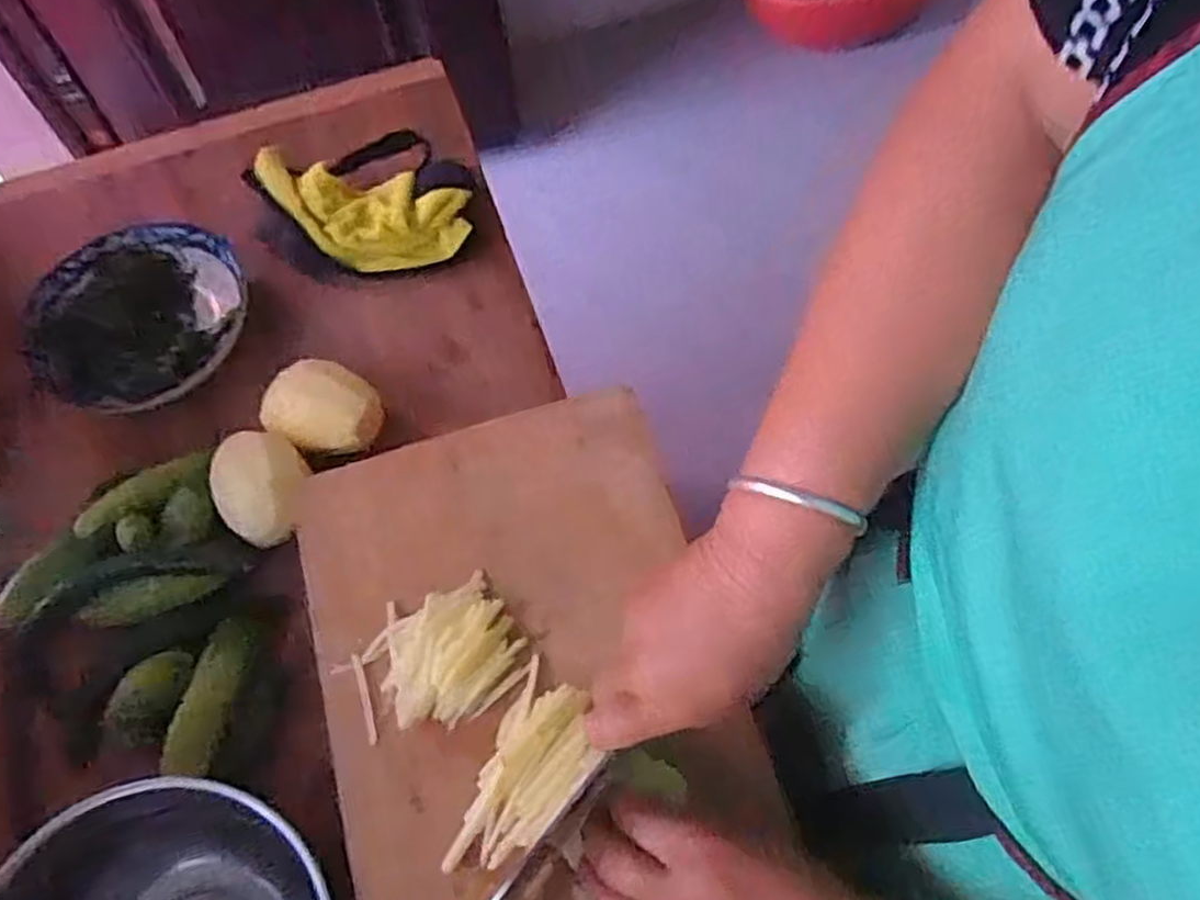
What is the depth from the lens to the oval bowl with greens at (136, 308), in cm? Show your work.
Edge pixels: (23, 321), (246, 321)
Actual size parallel to the image plane ~ 17.8 cm
Size in pixels = 246 - 23 = 223 px
Focal length ~ 830 px
Depth = focal length * actual size / size in pixels = 830 * 17.8 / 223 = 66.3 cm
